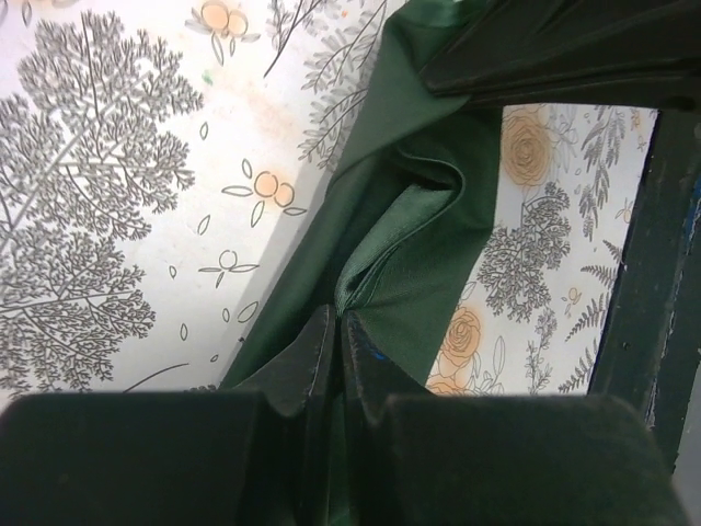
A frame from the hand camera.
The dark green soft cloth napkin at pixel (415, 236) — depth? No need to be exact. 160 mm
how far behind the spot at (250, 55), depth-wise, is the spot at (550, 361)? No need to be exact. 87 mm
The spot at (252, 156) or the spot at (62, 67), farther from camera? the spot at (252, 156)
